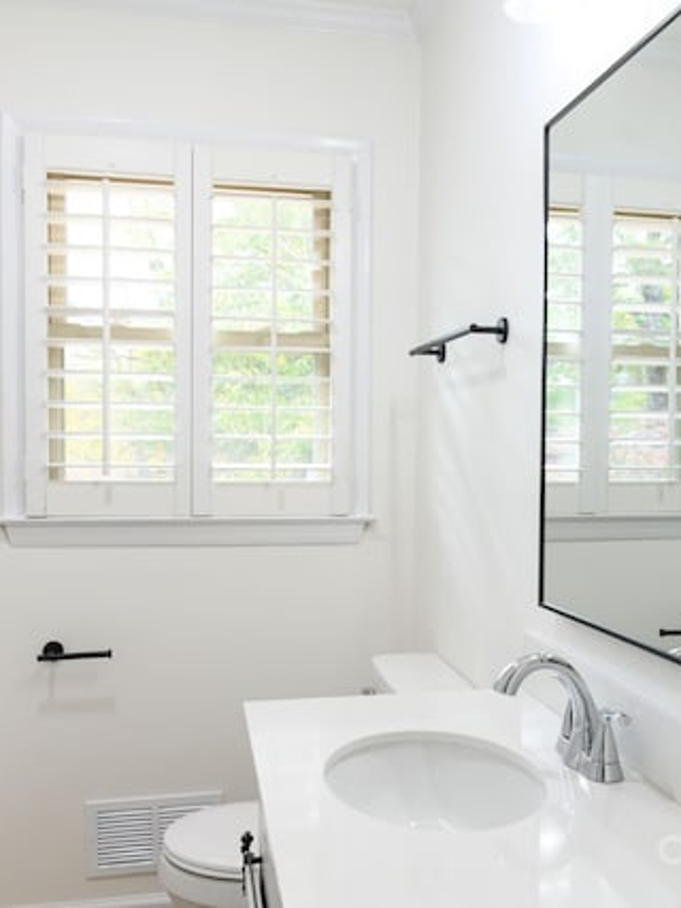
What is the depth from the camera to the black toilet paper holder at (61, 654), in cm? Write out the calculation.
Opposite edges: (38, 653), (113, 653)
True size across the line of sight ≈ 20.2 cm
Apparent size = 113 - 38 = 75 px
Focal length ≈ 780 px
Distance = focal length × true size / apparent size = 780 × 20.2 / 75 = 210.1 cm
